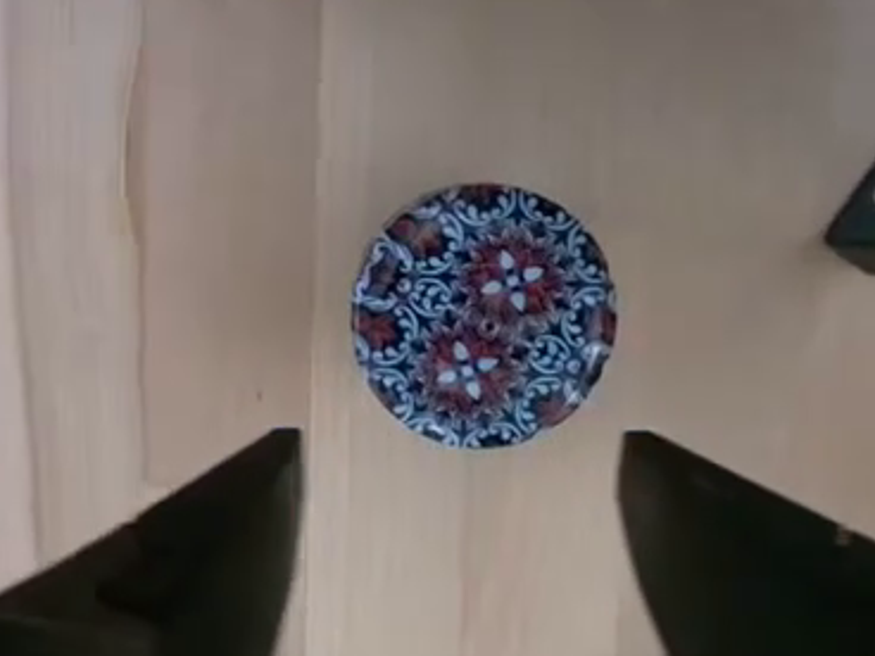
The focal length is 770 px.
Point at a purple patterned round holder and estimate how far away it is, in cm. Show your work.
Location: (486, 319)
Endpoints: (350, 316), (614, 316)
Size in the image = 614 − 350 = 264 px
Physical size ≈ 6.1 cm
Depth = focal length × physical size / size in the image = 770 × 6.1 / 264 = 17.8 cm
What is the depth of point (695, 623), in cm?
8.4
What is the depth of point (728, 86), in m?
0.21
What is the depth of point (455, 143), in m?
0.21
